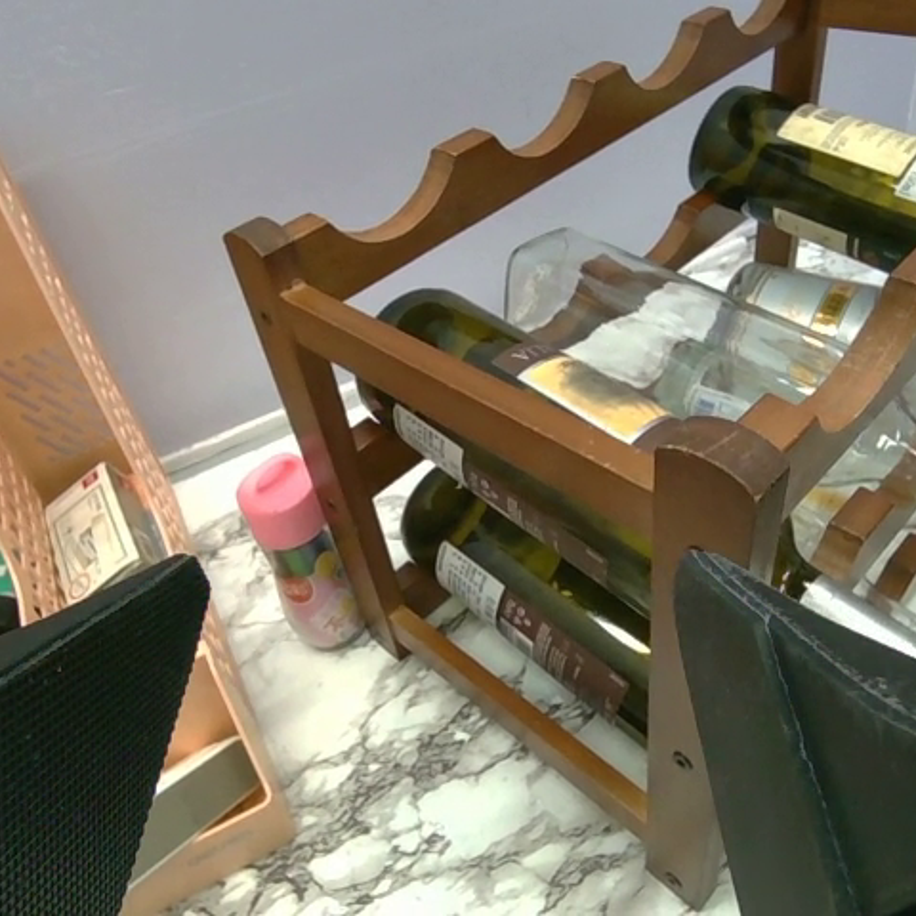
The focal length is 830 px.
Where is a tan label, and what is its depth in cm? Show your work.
Position in the image: (848, 138)
Edge pixels: (786, 120), (912, 159)
Size in pixels = √((912 − 786)² + (159 − 120)²) = 132 px
Physical size ≈ 7.6 cm
Distance from the camera = focal length × physical size / size in pixels = 830 × 7.6 / 132 = 47.8 cm
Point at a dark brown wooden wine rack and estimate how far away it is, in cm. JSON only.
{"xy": [741, 466], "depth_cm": 19.2}
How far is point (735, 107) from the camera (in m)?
0.52
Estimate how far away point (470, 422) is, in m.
0.27
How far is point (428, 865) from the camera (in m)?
0.40
